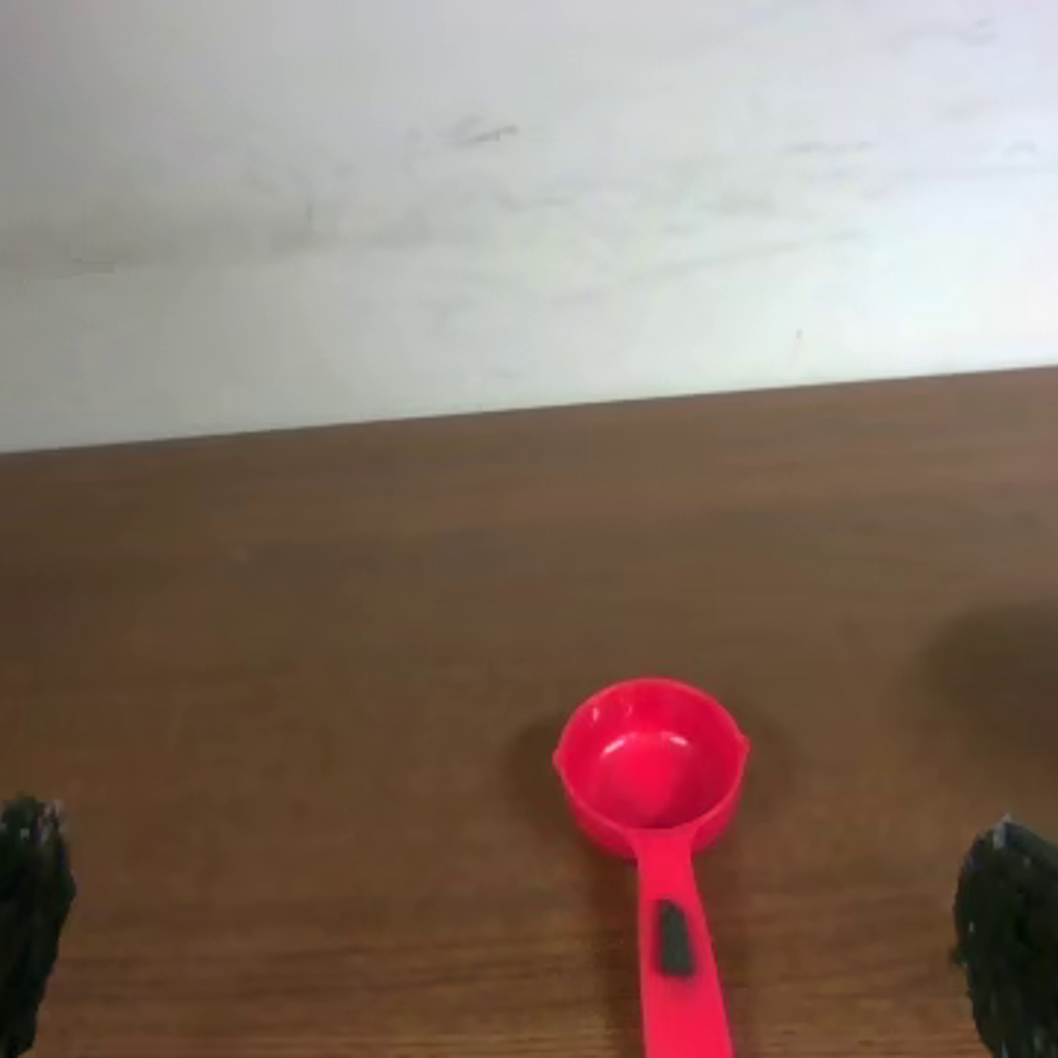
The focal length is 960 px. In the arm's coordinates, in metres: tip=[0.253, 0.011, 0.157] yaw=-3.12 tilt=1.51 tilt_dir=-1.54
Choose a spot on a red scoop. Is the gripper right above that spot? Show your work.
Red scoop: pixel (659, 800)
Spot straight below the gripper: below the image
Error right in the image ≈ 0.024 m
Error up in the image ≈ 0.163 m
Image right, in the arm's axes = (cos(yaw), sin(yaw)) = (cos(-3.12), sin(-3.12)) = (-1.000, -0.022)
Image up, in the arm's axes = (-sin(yaw), cos(yaw)) = (0.022, -1.000)
Move = error right × image right + error up × image up = 0.024 × (-1.000, -0.022) + 0.163 × (0.022, -1.000) = (-0.020, -0.164) m
Goal = tip + move = (0.253, 0.011) + (-0.020, -0.164) = (0.233, -0.153) m
Length of the move = √((-0.020)² + (-0.164)²) = 0.165 m
Lined up (within 0.02 m)? 0.165 ≥ 0.02, so no
